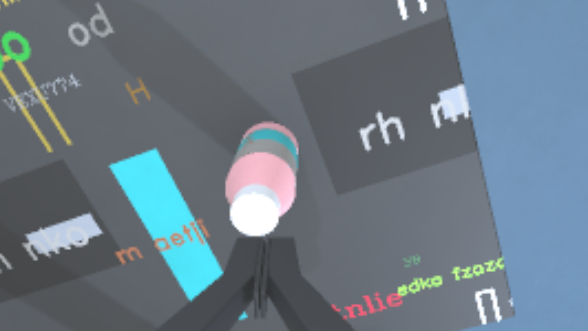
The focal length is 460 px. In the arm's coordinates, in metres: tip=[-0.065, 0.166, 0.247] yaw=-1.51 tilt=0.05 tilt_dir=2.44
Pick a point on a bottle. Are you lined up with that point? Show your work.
Bottle: at (261, 179)
Where the gripper would land: (289, 97)
Error right in the picture ≈ -0.015 m
Error up in the picture ≈ -0.028 m
Picture right, in the arm's axes = (cos(yaw), sin(yaw)) = (cos(-1.51), sin(-1.51)) = (0.061, -0.998)
Picture up, in the arm's axes = (-sin(yaw), cos(yaw)) = (0.998, 0.061)
Move = error right × picture right + error up × picture up = -0.015 × (0.061, -0.998) + (-0.028) × (0.998, 0.061) = (-0.029, 0.013) m
New position = tip + move = (-0.065, 0.166) + (-0.029, 0.013) = (-0.094, 0.179) m
Distance to move = √((-0.029)² + 0.013²) = 0.032 m
Lined up (within 0.02 m)? 0.032 ≥ 0.02, so no
